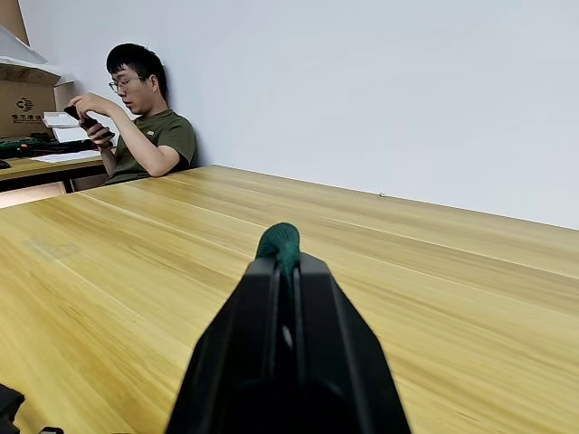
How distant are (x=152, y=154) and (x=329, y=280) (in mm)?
1037

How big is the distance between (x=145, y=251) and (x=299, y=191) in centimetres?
45.8

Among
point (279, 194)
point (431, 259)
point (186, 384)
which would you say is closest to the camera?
point (186, 384)

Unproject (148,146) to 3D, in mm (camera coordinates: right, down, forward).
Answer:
(-483, -302, 940)

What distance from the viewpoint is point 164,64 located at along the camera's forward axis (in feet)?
3.45

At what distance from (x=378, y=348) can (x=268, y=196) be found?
28.62 inches

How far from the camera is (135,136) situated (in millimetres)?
921

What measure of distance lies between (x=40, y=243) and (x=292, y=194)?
1.873 feet

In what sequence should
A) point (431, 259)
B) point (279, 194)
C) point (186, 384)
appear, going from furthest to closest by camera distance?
1. point (279, 194)
2. point (431, 259)
3. point (186, 384)

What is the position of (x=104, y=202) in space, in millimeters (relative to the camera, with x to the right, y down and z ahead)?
(-492, -85, 729)

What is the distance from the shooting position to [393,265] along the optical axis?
0.46m

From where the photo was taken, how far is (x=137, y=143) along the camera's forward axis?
0.92 metres

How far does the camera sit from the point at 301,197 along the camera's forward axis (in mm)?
767

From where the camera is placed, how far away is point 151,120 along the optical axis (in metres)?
1.09

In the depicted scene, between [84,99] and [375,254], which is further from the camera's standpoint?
[84,99]

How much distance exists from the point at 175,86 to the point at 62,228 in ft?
2.42

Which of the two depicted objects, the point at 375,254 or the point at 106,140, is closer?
the point at 375,254

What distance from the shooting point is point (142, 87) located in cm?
105.1

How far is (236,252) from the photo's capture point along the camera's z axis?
0.50 meters

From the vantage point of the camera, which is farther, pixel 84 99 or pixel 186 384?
pixel 84 99

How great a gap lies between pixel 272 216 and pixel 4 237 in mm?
547

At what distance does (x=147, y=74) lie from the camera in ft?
3.43

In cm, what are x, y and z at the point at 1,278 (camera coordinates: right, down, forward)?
(-45.3, 6.9, 42.3)
